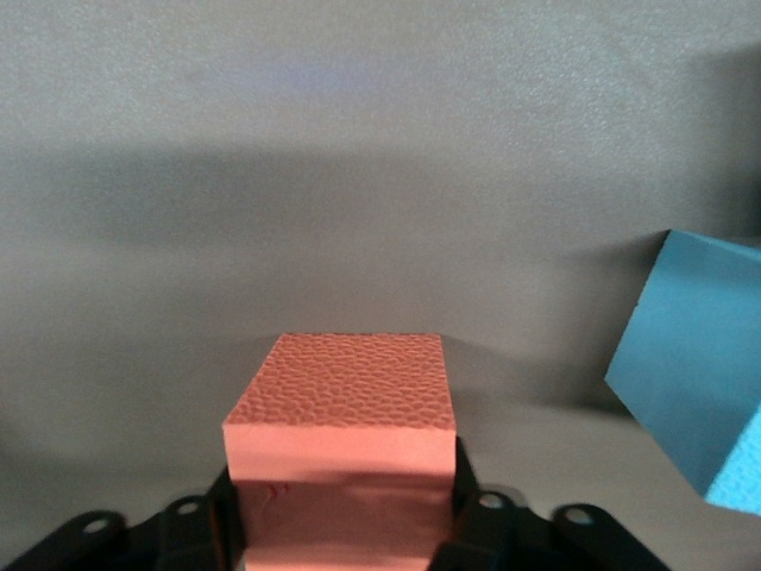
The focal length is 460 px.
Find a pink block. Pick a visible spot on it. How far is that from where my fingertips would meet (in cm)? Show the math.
Where the fingertips would meet: at (353, 455), depth ≈ 16.4 cm
Pink block: at (339, 428), depth ≈ 11.2 cm
Forward = object depth - fingertip depth = 11.2 - 16.4 = -5.2 cm
Right of the fingertips ≈ 0.0 cm
Down from the fingertips ≈ -2.5 cm
Straight-line distance = √(forward² + right² + down²) = √((-5.2)² + 0.0² + (-2.5)²) = 5.8 cm
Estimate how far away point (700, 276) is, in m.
0.13
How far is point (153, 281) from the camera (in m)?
0.17
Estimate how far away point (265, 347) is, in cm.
17.3
